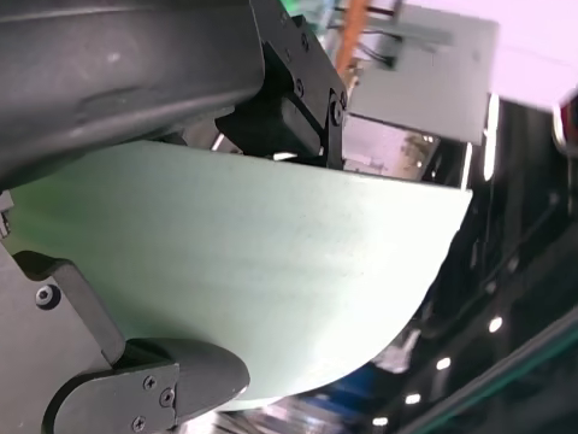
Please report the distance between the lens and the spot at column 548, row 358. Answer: Around 408.4 cm.
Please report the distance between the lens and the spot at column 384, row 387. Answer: Around 603.8 cm.
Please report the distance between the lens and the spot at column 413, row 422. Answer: Around 561.2 cm.
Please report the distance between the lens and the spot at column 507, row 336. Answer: Around 463.1 cm.
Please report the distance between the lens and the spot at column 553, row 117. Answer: Around 474.9 cm.
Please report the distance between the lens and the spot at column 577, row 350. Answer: Around 379.3 cm.
